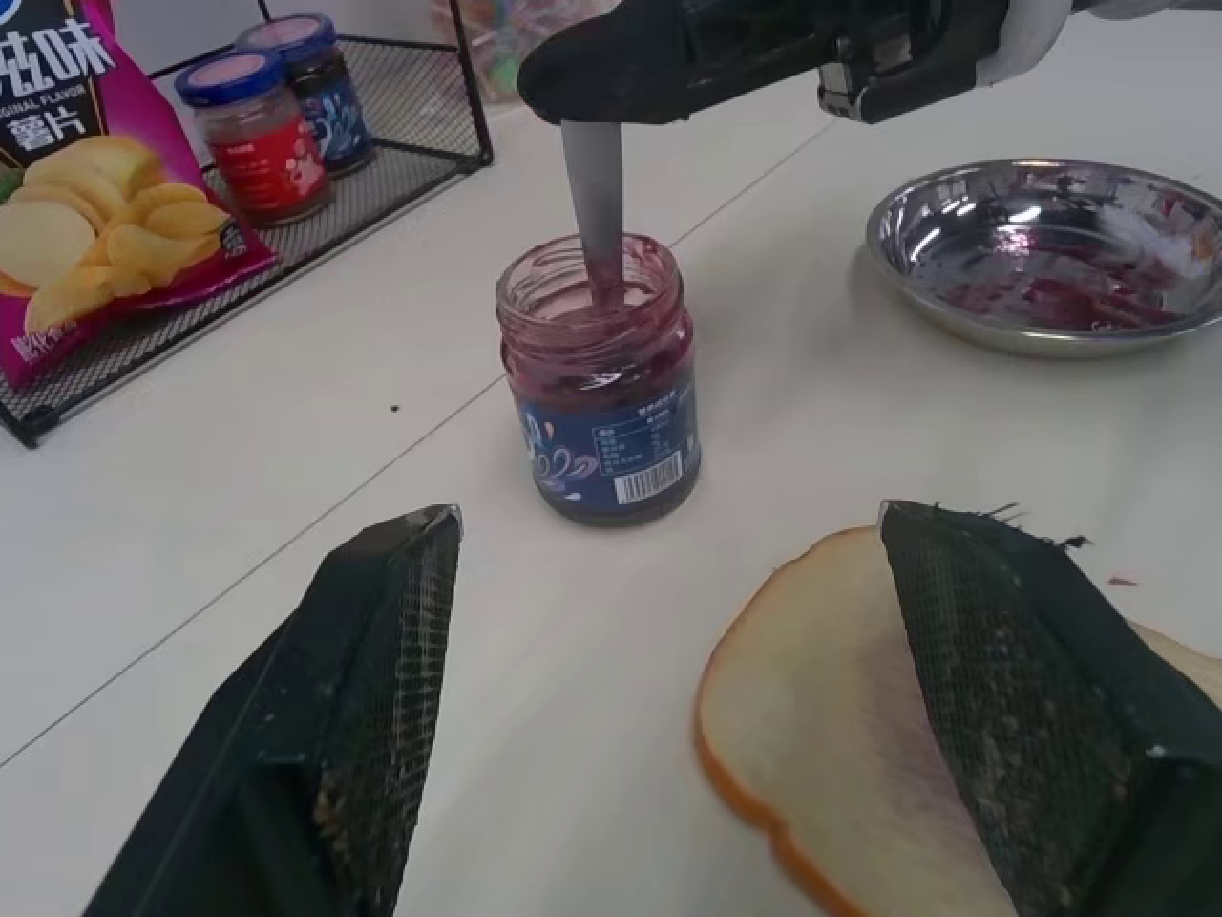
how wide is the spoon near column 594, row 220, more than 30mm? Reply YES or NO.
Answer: NO
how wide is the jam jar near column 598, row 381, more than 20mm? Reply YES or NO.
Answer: YES
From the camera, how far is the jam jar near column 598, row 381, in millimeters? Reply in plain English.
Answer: Relative to the camera, the jam jar near column 598, row 381 sits at a depth of 202mm.
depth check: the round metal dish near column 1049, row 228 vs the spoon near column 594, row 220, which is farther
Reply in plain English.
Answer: Between the round metal dish near column 1049, row 228 and the spoon near column 594, row 220, the more distant from the lens is the round metal dish.
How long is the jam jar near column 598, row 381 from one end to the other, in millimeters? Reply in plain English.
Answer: The longest measurement of the jam jar near column 598, row 381 is around 74mm.
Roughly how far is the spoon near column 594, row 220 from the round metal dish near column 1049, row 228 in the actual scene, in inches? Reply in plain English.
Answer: The 3D distance between the spoon near column 594, row 220 and the round metal dish near column 1049, row 228 comes to 9.0in.
